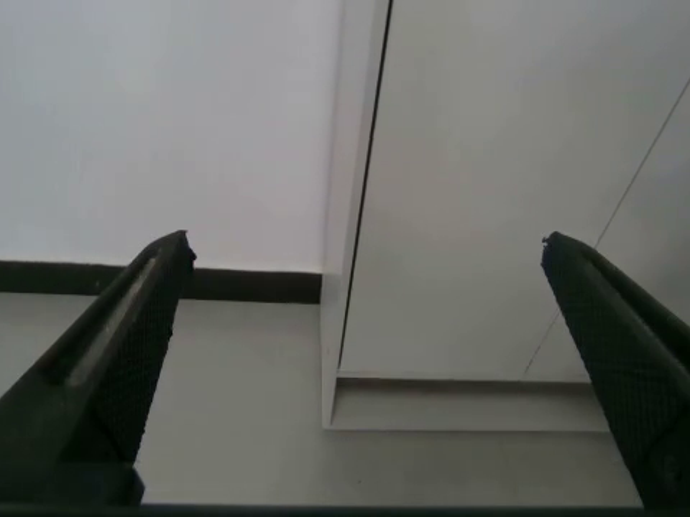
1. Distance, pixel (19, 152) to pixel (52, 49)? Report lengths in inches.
6.8 in
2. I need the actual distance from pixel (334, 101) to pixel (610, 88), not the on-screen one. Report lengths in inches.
14.4 in
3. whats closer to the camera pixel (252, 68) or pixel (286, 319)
pixel (252, 68)
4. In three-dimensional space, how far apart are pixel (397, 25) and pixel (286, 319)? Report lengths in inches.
23.2 in
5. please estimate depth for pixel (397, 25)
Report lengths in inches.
14.0 in
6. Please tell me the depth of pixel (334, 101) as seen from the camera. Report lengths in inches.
26.3 in
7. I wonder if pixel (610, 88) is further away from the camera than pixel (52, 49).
no
